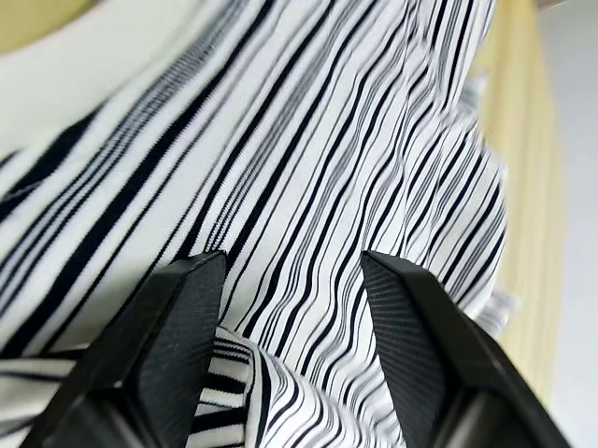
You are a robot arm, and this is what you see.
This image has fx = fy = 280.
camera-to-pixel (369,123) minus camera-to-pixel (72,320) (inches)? Around 3.3 in, I think.
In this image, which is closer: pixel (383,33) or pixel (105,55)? Pixel (105,55), it seems.
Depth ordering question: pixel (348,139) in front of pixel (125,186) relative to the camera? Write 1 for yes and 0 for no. 0
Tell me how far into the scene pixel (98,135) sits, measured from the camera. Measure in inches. Looks like 3.0 in.
